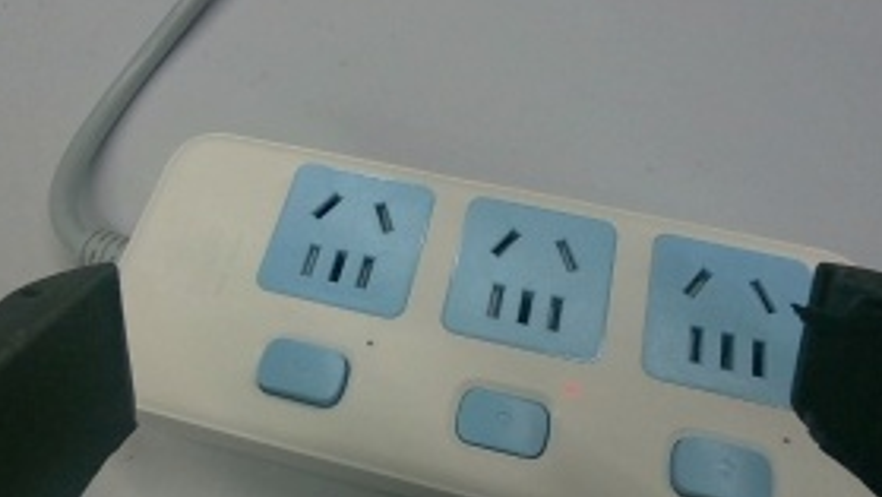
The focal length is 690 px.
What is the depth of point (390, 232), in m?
0.16
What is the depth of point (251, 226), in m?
0.16
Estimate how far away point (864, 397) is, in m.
0.08
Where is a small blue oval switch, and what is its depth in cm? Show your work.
Location: (301, 368)
Opposite edges: (260, 360), (342, 383)
Apparent size = sqrt((342 - 260)^2 + (383 - 360)^2) = 85 px
Physical size ≈ 1.8 cm
Depth = focal length * physical size / apparent size = 690 * 1.8 / 85 = 14.6 cm
